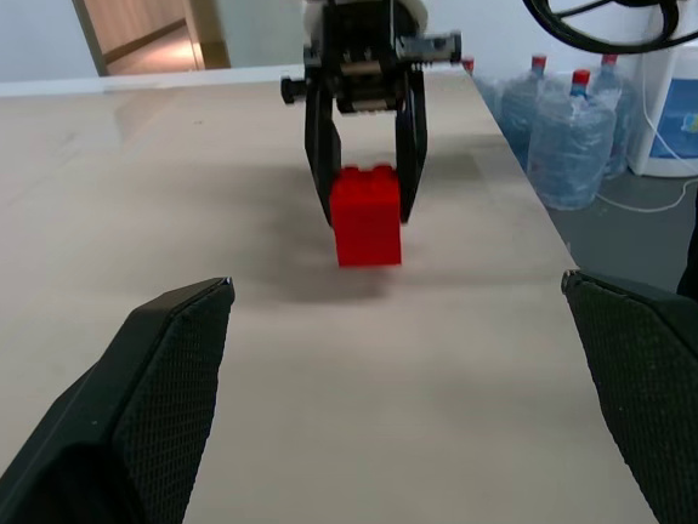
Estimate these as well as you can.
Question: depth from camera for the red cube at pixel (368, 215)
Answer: 22.2cm

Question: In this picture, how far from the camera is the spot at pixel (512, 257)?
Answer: 25.9cm

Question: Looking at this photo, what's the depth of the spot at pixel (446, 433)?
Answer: 16.9cm

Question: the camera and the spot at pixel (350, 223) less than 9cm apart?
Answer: no

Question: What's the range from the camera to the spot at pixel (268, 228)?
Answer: 30.0cm

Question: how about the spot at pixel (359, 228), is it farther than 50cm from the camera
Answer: no

